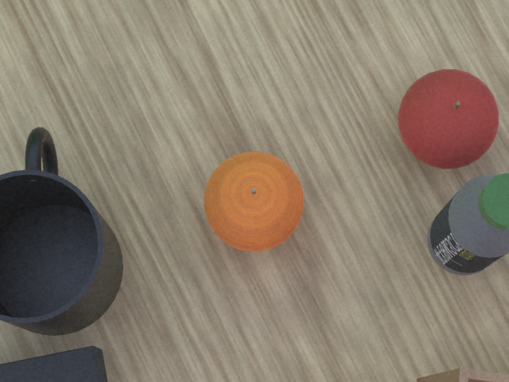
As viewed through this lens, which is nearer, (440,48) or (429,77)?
(429,77)

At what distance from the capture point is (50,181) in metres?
0.716

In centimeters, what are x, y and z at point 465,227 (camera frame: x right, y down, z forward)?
(12.3, 2.1, 68.6)

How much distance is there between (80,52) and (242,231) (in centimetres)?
18.5

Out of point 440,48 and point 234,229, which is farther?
point 440,48

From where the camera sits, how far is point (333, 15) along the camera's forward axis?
2.727 ft

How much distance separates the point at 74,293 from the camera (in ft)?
2.593

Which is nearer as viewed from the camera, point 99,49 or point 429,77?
point 429,77

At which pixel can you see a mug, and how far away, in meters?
(52, 248), 0.796 meters

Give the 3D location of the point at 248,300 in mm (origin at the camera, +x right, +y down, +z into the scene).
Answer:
(-4, 74, 793)

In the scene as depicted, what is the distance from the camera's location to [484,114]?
75.9 cm

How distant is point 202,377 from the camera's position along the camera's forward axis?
0.784m

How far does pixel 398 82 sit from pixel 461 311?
16.4 centimetres

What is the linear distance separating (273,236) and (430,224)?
118 mm

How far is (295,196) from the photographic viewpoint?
75.7cm

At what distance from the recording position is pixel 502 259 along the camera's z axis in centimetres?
79.8

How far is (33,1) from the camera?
83.4 cm

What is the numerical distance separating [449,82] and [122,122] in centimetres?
22.6
